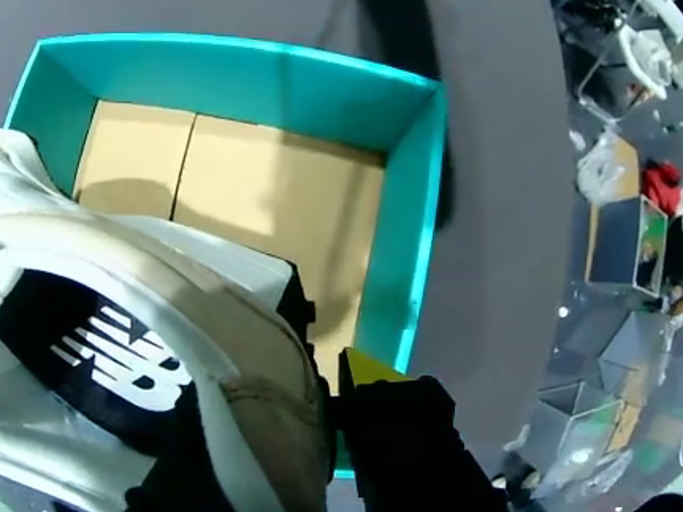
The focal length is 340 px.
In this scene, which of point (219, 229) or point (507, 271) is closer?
point (219, 229)

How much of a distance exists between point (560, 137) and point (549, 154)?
0.145 feet

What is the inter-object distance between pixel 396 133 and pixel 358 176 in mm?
68

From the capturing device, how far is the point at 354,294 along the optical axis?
35.0cm

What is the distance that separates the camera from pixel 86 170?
0.988ft

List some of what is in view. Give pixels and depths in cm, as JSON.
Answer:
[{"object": "shoebox", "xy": [414, 230], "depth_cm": 23.4}]

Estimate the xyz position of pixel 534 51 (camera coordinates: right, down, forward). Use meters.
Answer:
(0.311, -0.312, 0.391)

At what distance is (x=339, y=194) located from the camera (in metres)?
0.346

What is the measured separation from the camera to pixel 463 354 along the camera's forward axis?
375 millimetres

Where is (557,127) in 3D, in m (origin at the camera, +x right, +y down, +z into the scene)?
(0.322, -0.181, 0.395)

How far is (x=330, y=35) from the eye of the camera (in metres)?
0.344

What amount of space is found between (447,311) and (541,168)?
23.5cm

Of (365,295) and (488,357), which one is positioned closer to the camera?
(365,295)

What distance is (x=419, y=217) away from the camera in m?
0.230

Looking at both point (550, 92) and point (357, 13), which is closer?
point (357, 13)

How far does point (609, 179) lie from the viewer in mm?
1256

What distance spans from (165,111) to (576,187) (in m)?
1.674

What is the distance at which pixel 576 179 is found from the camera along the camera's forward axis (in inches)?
50.37
